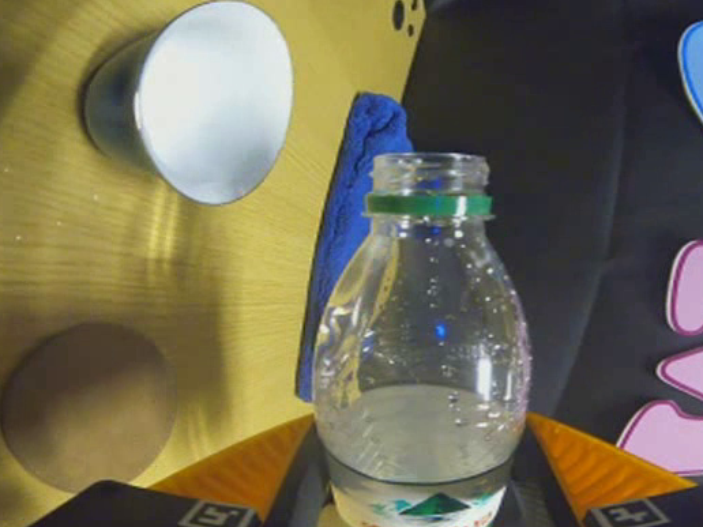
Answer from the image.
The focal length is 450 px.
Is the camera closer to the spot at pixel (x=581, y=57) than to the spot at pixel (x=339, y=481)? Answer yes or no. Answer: No
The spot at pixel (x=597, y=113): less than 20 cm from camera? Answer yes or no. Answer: No
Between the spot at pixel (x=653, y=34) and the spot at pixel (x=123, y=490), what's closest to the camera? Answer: The spot at pixel (x=123, y=490)
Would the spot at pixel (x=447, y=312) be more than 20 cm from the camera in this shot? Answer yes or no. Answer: No
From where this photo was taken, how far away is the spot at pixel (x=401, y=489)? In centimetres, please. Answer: 10 cm
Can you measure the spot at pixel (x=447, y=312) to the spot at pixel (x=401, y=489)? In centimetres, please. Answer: 6 cm
